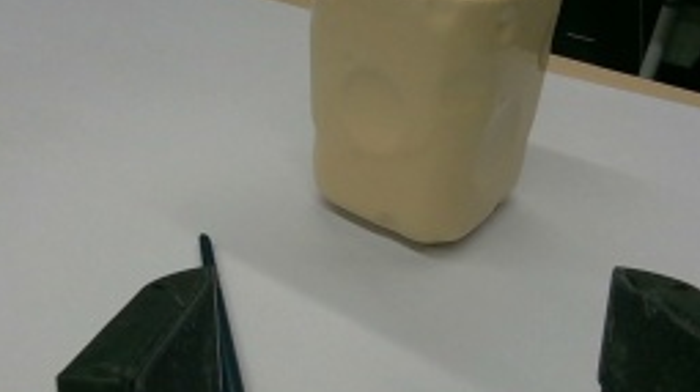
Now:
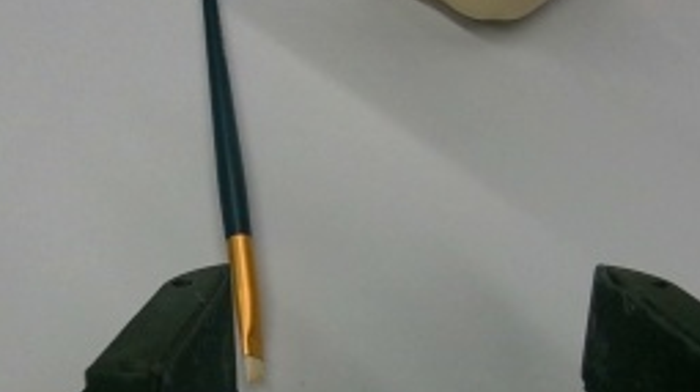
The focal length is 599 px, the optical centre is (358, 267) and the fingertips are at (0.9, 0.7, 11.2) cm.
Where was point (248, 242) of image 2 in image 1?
out of view
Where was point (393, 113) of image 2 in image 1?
[365, 321]
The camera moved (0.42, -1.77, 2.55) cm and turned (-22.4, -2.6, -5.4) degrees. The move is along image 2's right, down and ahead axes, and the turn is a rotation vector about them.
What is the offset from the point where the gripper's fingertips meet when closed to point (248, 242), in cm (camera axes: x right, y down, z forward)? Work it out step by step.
In image 1: out of view, so can't triangulate
Estimated depth: about 16.8 cm
Right of the camera = (x - centre x) * depth / focal length = (248 - 358) * 16.8 / 599 = -3.1 cm
Down from the camera = (y - centre y) * depth / focal length = (242 - 267) * 16.8 / 599 = -0.7 cm
Offset = (right, down, depth) - fingertips = (-3.1, -0.7, 16.8) - (0.9, 0.7, 11.2) = (-4.0, -1.4, 5.6) cm
If I closed now, would that point be between the fingertips? no
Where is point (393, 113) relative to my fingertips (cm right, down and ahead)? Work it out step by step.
In image 1: (365, 321)
Lens distortion: small
With the camera's turn undone = (365, 321) rotated by (22.4, 2.6, 5.4) degrees = (400, 83)
Disparity in y = 83 - 113 = -30 px
Pixels from centre = 83 - 267 = -184 px
Depth = (focal length * move down - pixels from centre * move ahead) / disparity = (599 * (-1.77) - (-184) * 2.55) / (-30) = (-1060.23 - (-469.2)) / (-30) = -591.03 / (-30) = 19.7 cm
Right of the camera = (x - centre x) * depth / focal length = (393 - 358) * 19.7 / 599 = 1.2 cm
Down from the camera = (y - centre y) * depth / focal length = (113 - 267) * 19.7 / 599 = -5.1 cm
Offset = (right, down, depth) - fingertips = (1.2, -5.1, 19.7) - (0.9, 0.7, 11.2) = (0.3, -5.8, 8.5) cm
If I closed now, would that point be between the fingertips? no
